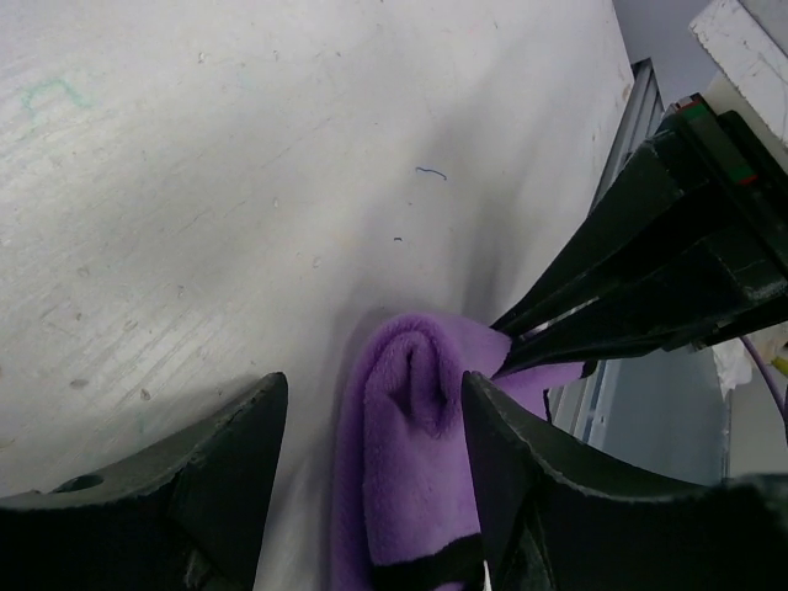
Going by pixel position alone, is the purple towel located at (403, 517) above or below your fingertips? below
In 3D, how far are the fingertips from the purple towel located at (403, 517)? roughly 4.6 cm
